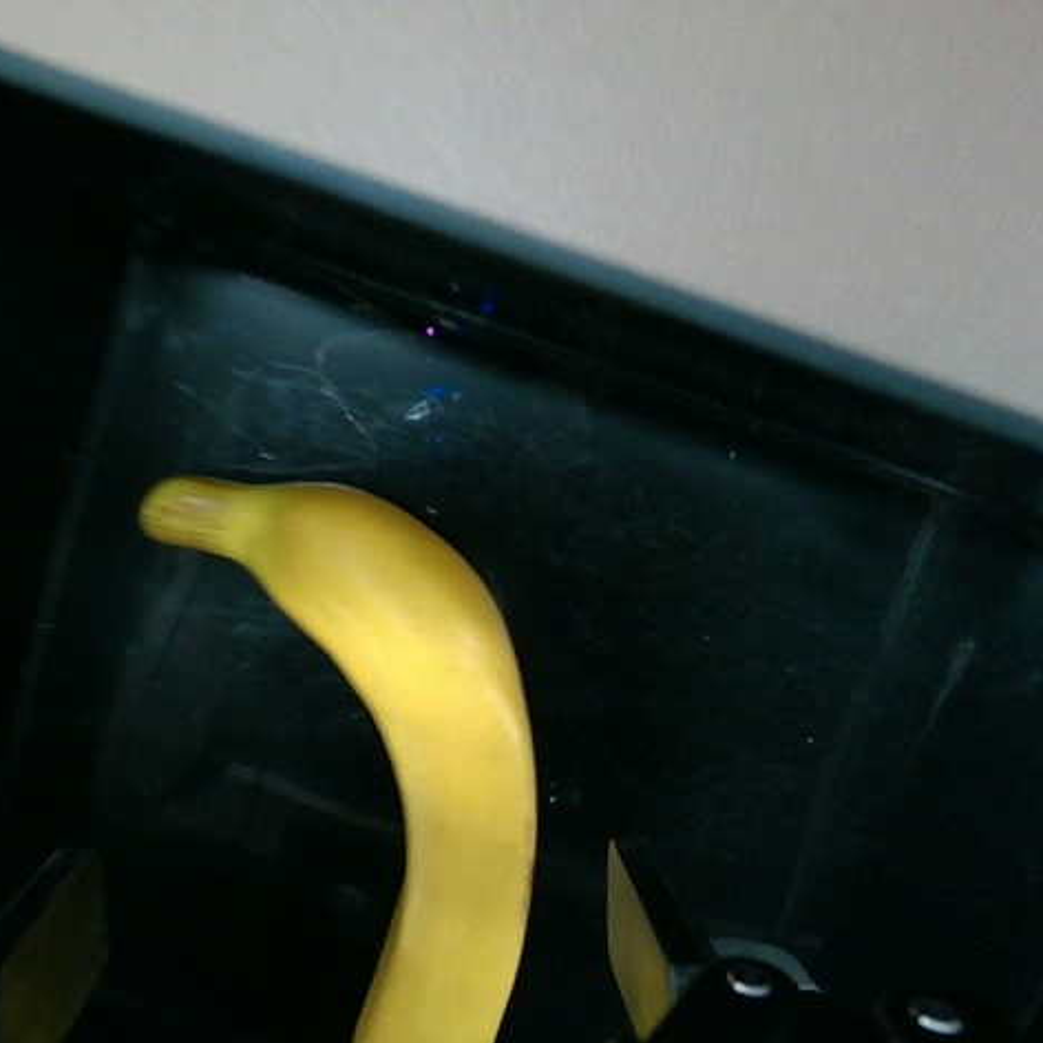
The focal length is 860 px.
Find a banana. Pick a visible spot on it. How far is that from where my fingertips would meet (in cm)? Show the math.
Where the fingertips would meet: at (362, 863), depth ≈ 16.4 cm
Banana: at (361, 575), depth ≈ 18.7 cm
Forward = object depth - fingertip depth = 18.7 - 16.4 = 2.3 cm
Right of the fingertips ≈ -0.2 cm
Down from the fingertips ≈ -5.4 cm
Straight-line distance = √(forward² + right² + down²) = √(2.3² + (-0.2)² + (-5.4)²) = 5.9 cm
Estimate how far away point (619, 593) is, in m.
0.221
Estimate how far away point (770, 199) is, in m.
0.198
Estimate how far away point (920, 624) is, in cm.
21.9
